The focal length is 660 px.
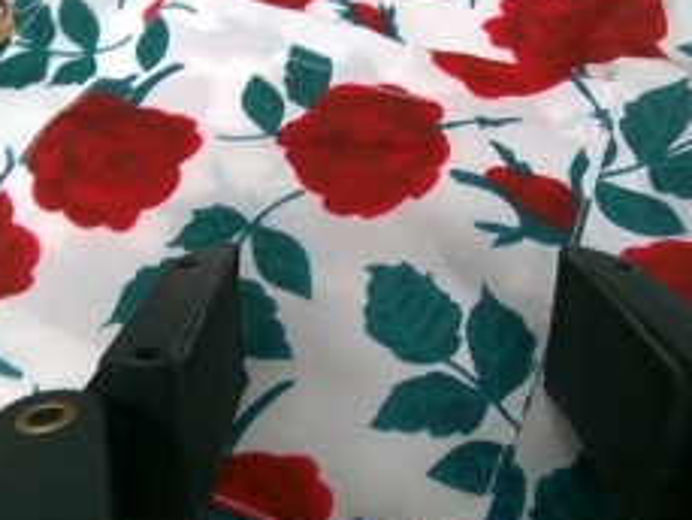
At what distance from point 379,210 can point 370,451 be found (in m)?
0.044

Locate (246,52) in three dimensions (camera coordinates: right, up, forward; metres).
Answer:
(-0.021, 0.045, 0.140)

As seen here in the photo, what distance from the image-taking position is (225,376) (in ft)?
0.272

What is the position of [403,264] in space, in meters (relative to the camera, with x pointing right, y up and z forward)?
(0.010, -0.001, 0.117)

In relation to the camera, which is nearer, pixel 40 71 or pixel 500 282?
pixel 500 282

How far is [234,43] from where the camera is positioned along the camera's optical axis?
14.2 centimetres

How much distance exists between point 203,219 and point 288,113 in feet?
0.095

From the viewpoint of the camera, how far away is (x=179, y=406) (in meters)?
0.067

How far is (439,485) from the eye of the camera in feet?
0.333

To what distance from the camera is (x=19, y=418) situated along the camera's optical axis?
0.064m

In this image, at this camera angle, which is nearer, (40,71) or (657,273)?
(657,273)

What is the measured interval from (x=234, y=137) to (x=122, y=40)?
0.038 m

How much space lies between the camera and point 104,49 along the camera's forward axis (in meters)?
0.141

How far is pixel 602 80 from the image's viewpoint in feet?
0.454

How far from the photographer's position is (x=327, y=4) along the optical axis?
148mm

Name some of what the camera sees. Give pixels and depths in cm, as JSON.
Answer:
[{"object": "chest pocket", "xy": [412, 237], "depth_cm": 11.9}]

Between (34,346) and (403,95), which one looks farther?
(403,95)
